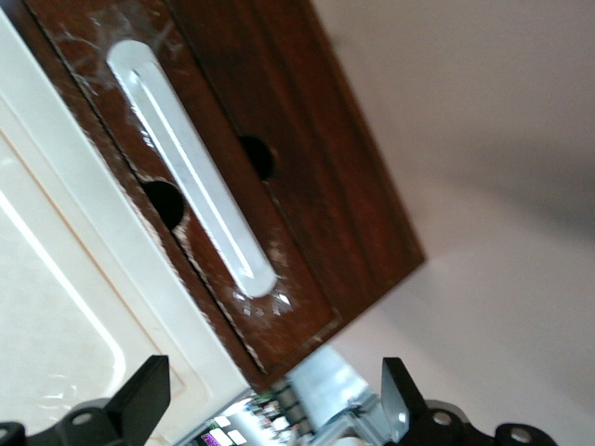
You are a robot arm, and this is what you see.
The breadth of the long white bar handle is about 3 cm.
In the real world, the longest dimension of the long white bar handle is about 21 cm.
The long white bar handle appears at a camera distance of 25 cm.
